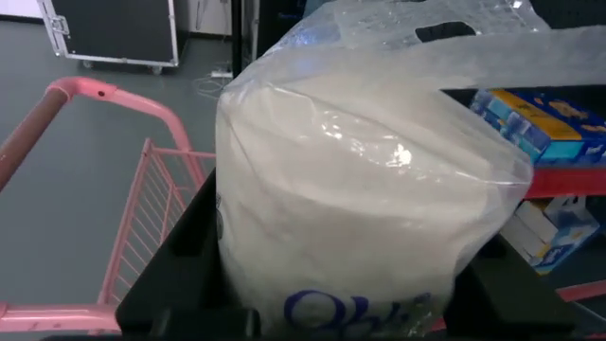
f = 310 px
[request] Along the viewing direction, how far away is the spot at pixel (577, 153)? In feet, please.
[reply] 1.4 feet
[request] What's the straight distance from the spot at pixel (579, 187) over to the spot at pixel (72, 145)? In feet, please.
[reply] 6.4 feet
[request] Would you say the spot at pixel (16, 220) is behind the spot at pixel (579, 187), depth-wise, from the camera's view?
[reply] yes
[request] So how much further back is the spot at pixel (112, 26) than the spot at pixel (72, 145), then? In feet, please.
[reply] 0.9 feet
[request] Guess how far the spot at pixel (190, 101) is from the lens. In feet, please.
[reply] 7.0 feet
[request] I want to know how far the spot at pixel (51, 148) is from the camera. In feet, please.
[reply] 5.1 feet
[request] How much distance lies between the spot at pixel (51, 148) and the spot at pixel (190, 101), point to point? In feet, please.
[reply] 2.8 feet
